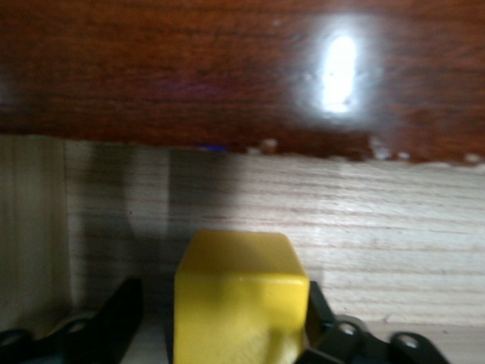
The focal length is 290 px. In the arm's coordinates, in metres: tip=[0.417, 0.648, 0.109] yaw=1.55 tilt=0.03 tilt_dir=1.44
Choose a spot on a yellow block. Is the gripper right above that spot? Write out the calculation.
Yellow block: pixel (239, 296)
Where the gripper would land: (225, 289)
Gap right in the image ~ 0.007 m
Gap up in the image ~ 0.024 m (as if seen from straight overhead; perspective puts the point's pixel below the landing spot)
Image right, in the arm's axes = (cos(yaw), sin(yaw)) = (cos(1.55), sin(1.55)) = (0.021, 1.000)
Image up, in the arm's axes = (-sin(yaw), cos(yaw)) = (-1.000, 0.021)
Move = gap right * image right + gap up * image up = 0.007 * (0.021, 1.000) + 0.024 * (-1.000, 0.021) = (-0.024, 0.008) m
Target = tip + move = (0.417, 0.648) + (-0.024, 0.008) = (0.393, 0.656) m
Length of the move = sqrt((-0.024)**2 + 0.008**2) = 0.025 m
Lined up (within 0.02 m)? 0.025 >= 0.02, so no
